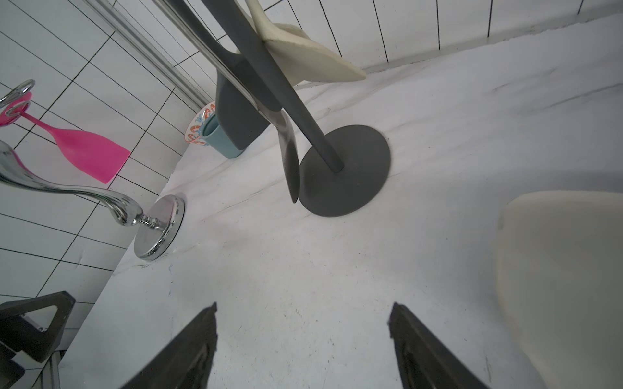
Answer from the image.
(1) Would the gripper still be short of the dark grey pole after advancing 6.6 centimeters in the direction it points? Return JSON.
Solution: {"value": true}
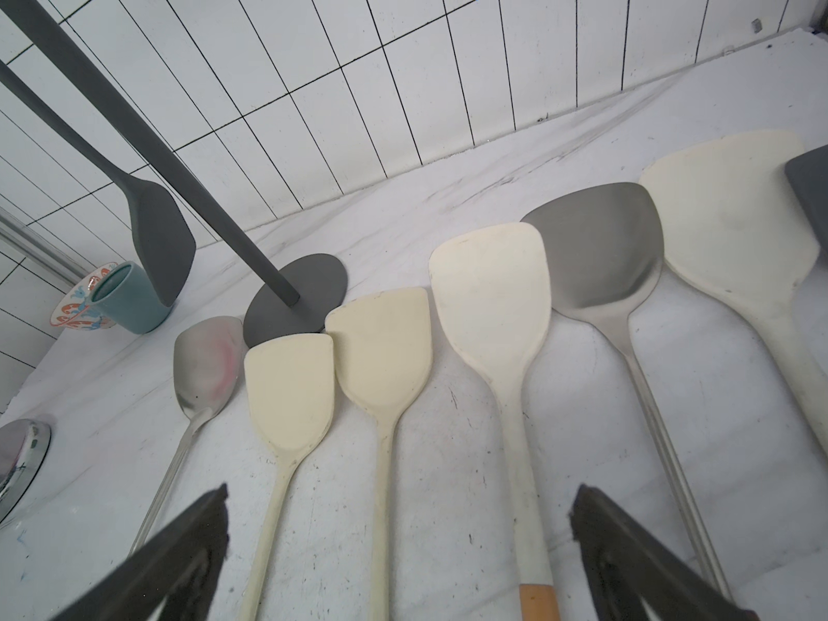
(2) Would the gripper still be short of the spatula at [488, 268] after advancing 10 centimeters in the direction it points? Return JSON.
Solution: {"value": true}
